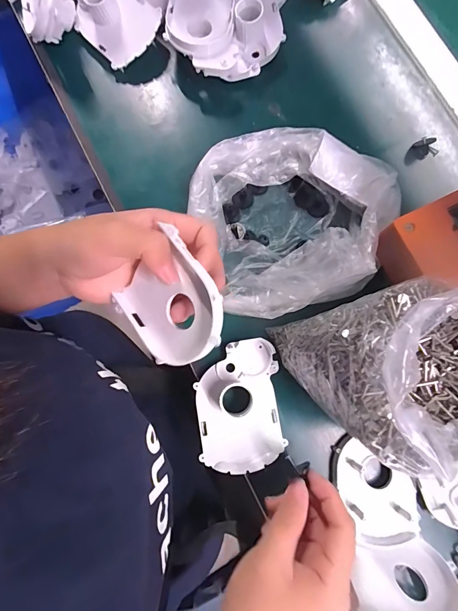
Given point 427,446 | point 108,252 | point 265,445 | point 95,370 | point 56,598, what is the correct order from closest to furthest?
1. point 56,598
2. point 427,446
3. point 108,252
4. point 95,370
5. point 265,445

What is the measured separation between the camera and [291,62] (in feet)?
1.17

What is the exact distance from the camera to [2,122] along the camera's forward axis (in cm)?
66.6

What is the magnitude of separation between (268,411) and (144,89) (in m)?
0.34

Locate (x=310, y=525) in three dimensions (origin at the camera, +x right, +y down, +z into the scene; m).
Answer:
(0.058, 0.156, 0.246)

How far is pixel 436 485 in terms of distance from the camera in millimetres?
274

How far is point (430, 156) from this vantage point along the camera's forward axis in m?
0.34

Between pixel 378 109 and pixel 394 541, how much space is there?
39.2 centimetres

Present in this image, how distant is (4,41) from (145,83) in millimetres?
394

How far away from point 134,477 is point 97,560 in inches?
1.72

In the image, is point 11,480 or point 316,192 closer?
point 11,480

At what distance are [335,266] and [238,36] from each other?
254 mm

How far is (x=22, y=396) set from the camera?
0.550 feet

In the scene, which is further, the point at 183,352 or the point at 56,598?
the point at 183,352

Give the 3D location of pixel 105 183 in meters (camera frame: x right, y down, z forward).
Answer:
(-0.120, -0.118, 0.335)

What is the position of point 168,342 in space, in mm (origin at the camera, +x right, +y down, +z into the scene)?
(-39, 24, 226)

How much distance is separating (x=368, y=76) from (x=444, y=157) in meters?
0.11

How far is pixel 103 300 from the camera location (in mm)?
248

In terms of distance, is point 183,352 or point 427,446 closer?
point 427,446

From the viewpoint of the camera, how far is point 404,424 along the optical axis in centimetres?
17.5

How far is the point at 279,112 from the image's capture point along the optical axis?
1.144 ft

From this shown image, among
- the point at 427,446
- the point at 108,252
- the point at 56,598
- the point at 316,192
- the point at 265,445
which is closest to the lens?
the point at 56,598

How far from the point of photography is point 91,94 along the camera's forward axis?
1.150 ft
